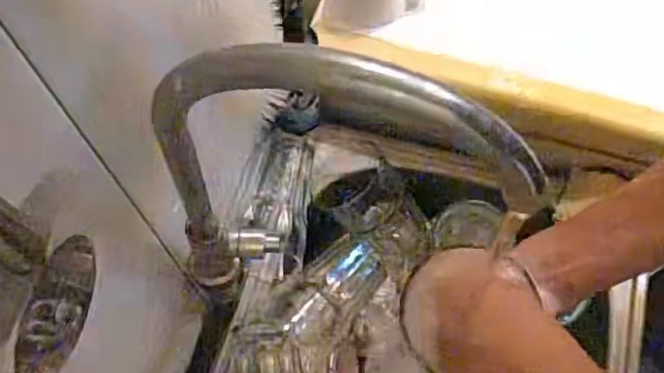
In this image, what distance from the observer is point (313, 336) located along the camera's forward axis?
66.9cm

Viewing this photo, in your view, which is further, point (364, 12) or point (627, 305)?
point (364, 12)

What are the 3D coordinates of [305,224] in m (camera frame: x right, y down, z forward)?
(-0.027, 0.039, 0.649)

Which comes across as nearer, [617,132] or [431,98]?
[431,98]

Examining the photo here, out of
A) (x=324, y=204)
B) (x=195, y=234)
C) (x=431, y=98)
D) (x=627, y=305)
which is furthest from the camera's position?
(x=324, y=204)

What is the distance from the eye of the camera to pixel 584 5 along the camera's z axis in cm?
71.6

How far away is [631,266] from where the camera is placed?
18.56 inches

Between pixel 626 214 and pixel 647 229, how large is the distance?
1.8 centimetres

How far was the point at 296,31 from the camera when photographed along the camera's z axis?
0.650 meters

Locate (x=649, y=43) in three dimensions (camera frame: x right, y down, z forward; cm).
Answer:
(34.7, -15.6, 69.3)

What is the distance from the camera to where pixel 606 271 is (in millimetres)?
477

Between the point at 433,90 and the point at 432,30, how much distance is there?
481mm

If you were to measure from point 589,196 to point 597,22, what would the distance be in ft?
0.643

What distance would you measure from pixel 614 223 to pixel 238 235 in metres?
0.287

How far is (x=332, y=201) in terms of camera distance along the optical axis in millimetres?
647

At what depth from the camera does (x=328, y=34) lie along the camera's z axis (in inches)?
26.72

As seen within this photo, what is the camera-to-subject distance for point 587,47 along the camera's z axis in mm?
693

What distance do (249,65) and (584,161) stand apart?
1.784 feet

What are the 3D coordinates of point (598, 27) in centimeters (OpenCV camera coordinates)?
(29.6, -17.6, 70.4)

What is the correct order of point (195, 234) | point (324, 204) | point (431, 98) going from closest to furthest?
point (431, 98)
point (195, 234)
point (324, 204)

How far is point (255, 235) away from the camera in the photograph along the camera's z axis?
505 millimetres

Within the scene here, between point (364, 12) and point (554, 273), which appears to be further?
point (364, 12)

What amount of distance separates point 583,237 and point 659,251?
0.172ft
